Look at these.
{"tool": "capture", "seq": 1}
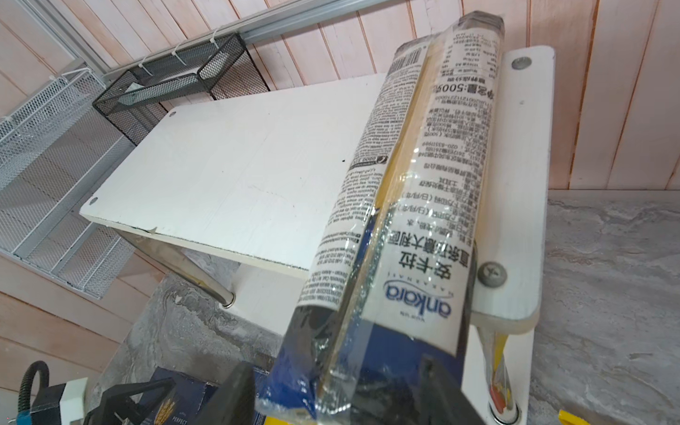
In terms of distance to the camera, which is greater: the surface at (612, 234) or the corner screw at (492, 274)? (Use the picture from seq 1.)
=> the surface at (612, 234)
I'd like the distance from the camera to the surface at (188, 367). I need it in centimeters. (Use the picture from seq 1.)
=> 62.4 cm
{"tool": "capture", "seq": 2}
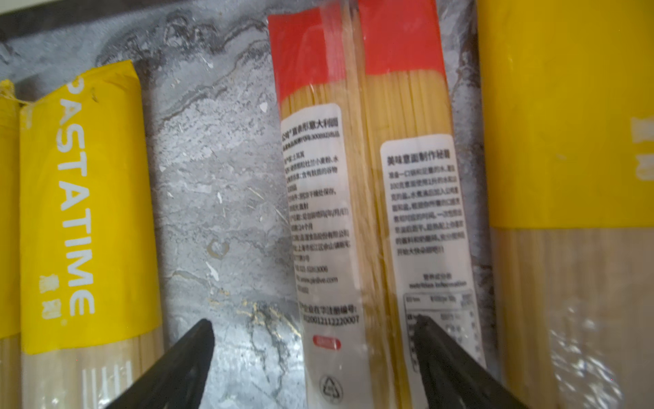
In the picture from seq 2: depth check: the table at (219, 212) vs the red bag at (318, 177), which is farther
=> the table
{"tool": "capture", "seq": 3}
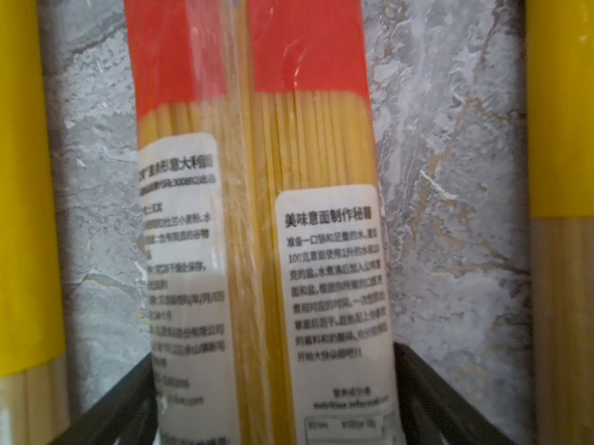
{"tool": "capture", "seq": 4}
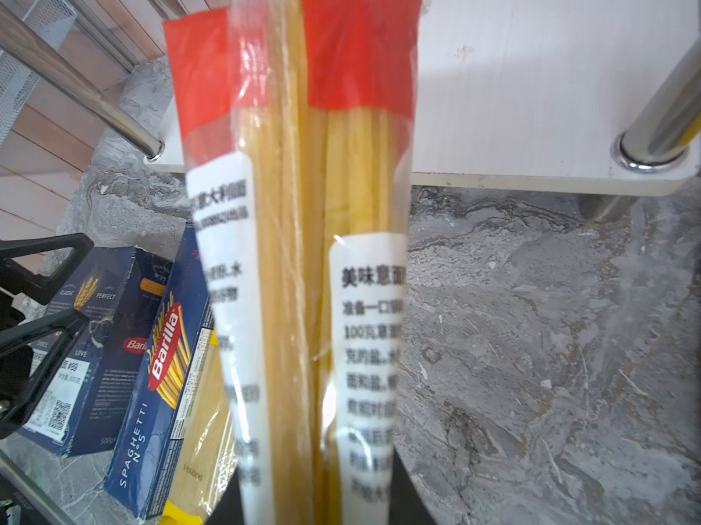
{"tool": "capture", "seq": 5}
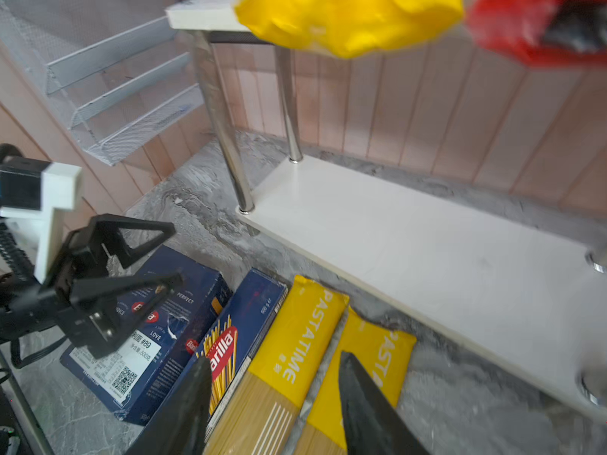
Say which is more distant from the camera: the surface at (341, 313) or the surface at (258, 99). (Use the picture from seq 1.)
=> the surface at (258, 99)
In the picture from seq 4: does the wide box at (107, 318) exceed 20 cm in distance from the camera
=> yes
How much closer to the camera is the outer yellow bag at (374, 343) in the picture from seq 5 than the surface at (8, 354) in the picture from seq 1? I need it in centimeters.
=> 28.1 cm
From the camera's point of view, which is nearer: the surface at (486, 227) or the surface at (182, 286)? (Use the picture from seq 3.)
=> the surface at (182, 286)
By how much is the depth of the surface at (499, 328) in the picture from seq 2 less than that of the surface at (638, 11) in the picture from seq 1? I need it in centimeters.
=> 24.2 cm
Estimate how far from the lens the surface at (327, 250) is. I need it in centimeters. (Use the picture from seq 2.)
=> 10.1 cm
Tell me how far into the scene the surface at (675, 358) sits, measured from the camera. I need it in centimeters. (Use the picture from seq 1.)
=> 37.5 cm
